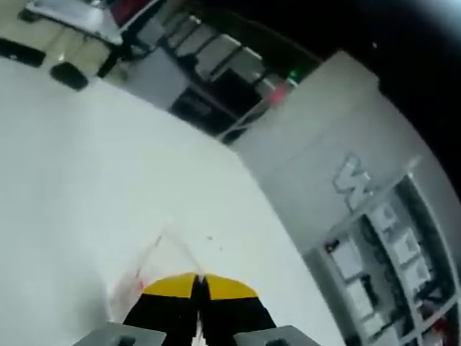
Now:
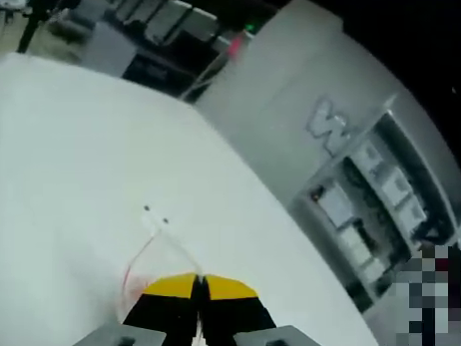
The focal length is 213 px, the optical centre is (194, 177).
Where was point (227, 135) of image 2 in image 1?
[257, 178]
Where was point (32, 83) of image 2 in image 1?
[122, 117]
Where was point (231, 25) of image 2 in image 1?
[277, 69]
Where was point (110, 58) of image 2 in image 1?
[159, 86]
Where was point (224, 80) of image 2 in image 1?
[262, 125]
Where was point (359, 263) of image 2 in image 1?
[360, 317]
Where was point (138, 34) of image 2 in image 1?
[190, 67]
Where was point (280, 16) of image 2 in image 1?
[323, 68]
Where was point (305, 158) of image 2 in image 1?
[327, 210]
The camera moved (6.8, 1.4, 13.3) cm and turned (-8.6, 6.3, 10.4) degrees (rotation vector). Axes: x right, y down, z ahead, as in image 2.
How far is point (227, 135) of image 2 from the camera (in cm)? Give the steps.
Match in image 1: (257, 178)
Lens distortion: small
Corrected for the turn = (257, 178) rotated by (8.6, -6.3, -10.4) degrees = (229, 137)
Parallax in x = 229 − 227 = 2 px, too small to triangulate
Estimated depth ≈ 248.5 cm
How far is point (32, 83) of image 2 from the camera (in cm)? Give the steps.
Match in image 1: (122, 117)
Lens distortion: too large to triangulate
Estimated depth ≈ 29.8 cm
